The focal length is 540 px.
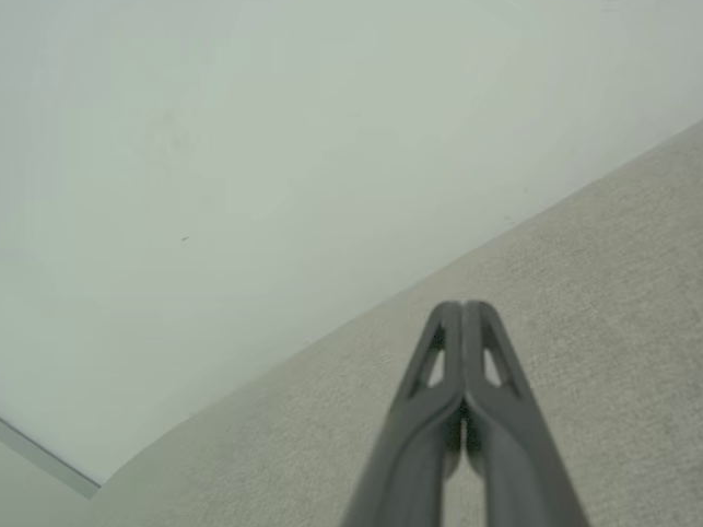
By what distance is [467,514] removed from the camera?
246mm

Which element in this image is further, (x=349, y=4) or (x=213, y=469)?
(x=349, y=4)

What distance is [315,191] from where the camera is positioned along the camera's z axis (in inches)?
27.65

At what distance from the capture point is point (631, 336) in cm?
25.3

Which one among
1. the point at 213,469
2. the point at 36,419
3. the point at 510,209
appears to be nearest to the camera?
the point at 213,469

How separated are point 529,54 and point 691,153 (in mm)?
252

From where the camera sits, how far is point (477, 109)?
0.60 metres

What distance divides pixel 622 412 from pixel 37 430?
1160 millimetres

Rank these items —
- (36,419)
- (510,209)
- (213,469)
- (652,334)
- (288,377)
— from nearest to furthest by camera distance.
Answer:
(652,334) → (213,469) → (288,377) → (510,209) → (36,419)

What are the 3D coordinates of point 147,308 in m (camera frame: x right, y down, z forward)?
(-0.303, 0.070, 0.875)

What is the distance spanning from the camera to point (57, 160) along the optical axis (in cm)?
77.8

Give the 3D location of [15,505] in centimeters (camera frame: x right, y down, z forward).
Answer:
(-62.4, 45.6, 109.3)

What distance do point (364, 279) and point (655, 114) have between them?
1.375 feet

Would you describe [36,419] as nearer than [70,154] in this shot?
No

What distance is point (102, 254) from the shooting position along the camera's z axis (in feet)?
2.76

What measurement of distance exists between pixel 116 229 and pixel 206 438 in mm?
365

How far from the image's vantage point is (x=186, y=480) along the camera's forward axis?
1.719 ft

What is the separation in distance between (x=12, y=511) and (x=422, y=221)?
98.1 centimetres

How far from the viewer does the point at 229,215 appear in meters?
0.75

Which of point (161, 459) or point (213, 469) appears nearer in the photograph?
point (213, 469)

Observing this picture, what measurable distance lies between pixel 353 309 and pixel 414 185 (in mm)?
213

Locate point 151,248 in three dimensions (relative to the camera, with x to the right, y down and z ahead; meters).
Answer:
(-0.275, -0.020, 0.813)

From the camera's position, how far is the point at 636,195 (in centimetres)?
36.2
